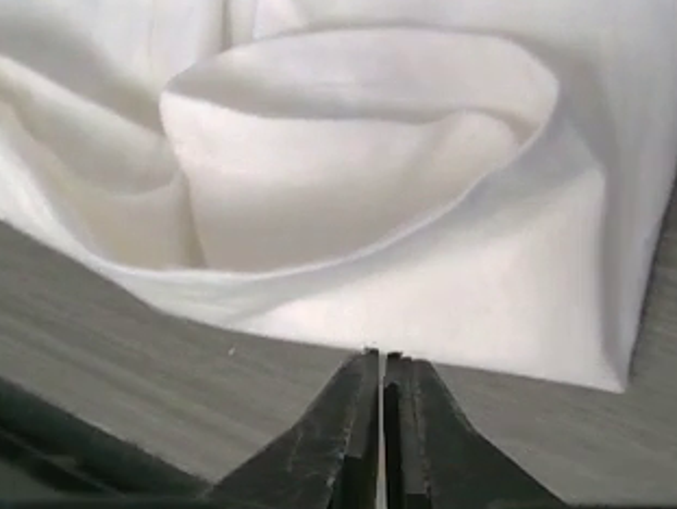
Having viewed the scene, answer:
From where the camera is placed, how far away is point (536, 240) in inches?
8.18

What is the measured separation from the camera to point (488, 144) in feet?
0.668

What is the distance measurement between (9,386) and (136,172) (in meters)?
0.160

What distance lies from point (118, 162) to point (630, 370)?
0.162 metres

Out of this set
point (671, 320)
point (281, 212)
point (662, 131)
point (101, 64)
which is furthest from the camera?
point (101, 64)

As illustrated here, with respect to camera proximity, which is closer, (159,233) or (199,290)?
(199,290)

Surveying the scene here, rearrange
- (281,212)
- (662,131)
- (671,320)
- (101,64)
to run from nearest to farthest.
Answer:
1. (662,131)
2. (671,320)
3. (281,212)
4. (101,64)

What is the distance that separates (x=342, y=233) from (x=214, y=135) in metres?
0.043

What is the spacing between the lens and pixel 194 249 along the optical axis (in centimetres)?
25.3

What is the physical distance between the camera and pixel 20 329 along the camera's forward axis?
1.145 feet

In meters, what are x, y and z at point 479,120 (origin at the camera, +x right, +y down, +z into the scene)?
(0.034, -0.032, 0.203)

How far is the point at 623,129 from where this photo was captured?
7.62 inches

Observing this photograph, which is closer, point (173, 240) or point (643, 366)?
point (643, 366)

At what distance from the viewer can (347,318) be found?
0.234 metres

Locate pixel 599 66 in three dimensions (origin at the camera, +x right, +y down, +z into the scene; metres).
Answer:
(0.059, -0.043, 0.189)

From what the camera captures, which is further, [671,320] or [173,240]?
[173,240]

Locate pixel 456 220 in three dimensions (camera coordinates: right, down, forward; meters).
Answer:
(0.029, -0.008, 0.208)

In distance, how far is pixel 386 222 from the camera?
22.1 cm

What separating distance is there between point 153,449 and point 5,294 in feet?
0.285

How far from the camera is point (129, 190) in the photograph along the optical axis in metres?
0.260

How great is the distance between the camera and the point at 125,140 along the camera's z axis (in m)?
0.264

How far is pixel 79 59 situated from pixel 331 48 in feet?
0.328

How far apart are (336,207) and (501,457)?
0.140 m
